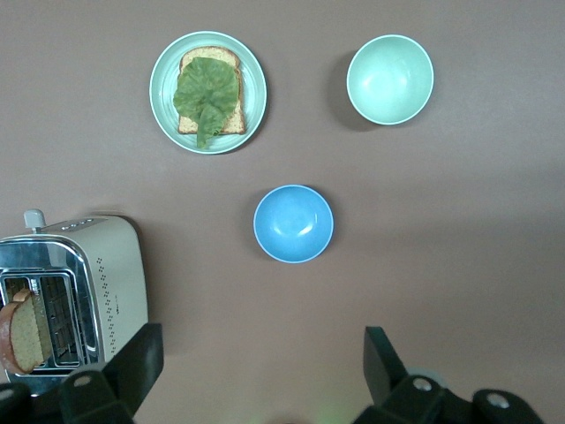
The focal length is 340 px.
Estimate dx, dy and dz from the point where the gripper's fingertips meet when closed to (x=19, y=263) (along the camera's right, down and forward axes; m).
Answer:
(-0.360, 0.005, 0.309)

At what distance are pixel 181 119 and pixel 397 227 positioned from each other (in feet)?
1.405

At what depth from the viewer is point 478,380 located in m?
0.671

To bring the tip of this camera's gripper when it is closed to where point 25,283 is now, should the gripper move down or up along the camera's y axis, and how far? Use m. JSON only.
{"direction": "down", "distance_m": 0.034}

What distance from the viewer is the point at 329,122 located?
59.8 centimetres

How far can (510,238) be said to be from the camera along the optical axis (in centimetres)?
61.9

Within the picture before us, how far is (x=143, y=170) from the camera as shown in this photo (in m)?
0.624

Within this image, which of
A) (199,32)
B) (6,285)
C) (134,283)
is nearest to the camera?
(6,285)

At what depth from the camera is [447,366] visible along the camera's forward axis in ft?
2.193

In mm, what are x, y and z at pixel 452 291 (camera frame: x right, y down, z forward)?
(315, 142, 641)

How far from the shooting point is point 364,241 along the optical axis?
634 mm

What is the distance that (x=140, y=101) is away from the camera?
0.602 meters

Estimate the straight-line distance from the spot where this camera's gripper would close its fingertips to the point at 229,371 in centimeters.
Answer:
59.2

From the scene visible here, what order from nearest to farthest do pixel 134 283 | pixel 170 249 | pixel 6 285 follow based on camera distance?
pixel 6 285, pixel 134 283, pixel 170 249

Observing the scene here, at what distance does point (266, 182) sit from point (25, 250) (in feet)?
1.235

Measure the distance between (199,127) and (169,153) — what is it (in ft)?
0.286

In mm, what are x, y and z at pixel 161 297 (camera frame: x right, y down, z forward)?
(-241, 159, 666)

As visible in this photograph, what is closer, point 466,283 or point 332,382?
point 466,283

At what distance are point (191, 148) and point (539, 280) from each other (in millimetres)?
681

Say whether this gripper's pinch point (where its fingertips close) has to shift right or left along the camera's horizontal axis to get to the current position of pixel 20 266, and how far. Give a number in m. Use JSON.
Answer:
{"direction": "left", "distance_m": 0.360}

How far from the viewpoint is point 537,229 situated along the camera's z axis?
0.615 m

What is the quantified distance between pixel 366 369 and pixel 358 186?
494 mm

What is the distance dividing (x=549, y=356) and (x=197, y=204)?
73.4 centimetres

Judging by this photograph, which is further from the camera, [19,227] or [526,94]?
[19,227]

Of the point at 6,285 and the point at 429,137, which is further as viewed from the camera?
the point at 429,137

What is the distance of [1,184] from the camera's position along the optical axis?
0.636 meters

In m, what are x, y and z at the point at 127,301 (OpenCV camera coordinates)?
(-0.267, 0.145, 0.576)
